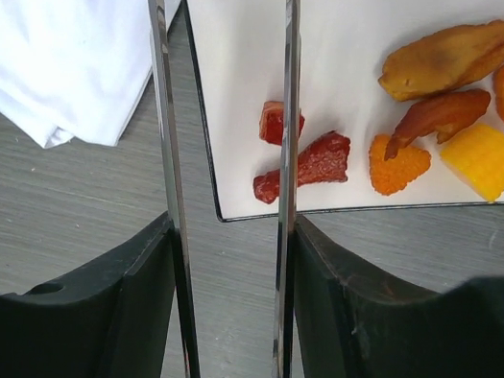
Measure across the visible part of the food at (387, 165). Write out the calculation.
True span ≈ 2.8 cm
Edges: (368, 158), (417, 177)
Apparent span = √((417 - 368)² + (177 - 158)²) = 53 px
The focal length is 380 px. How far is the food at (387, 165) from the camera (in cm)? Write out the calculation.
Depth = focal length × true span / apparent span = 380 × 2.8 / 53 = 20.1 cm
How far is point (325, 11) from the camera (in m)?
0.203
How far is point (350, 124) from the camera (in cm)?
22.2
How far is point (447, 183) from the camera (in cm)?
22.1
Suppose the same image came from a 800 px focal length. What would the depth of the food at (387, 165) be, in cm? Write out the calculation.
Depth = focal length × true span / apparent span = 800 × 2.8 / 53 = 42.3 cm
